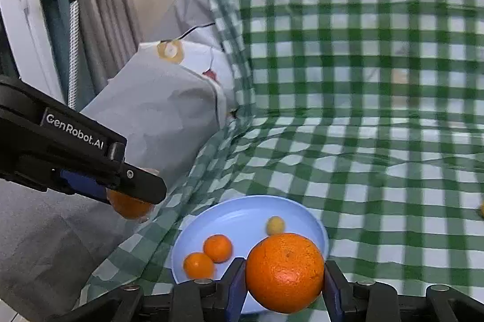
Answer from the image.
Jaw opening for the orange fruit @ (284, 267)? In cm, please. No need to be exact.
3 cm

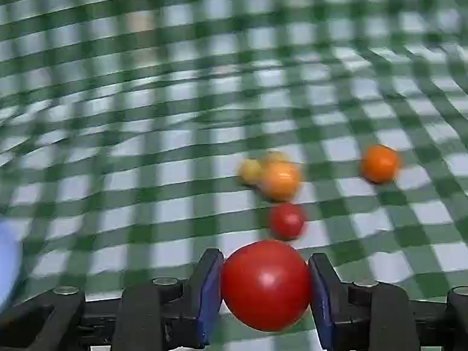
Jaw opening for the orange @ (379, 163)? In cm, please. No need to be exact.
4 cm

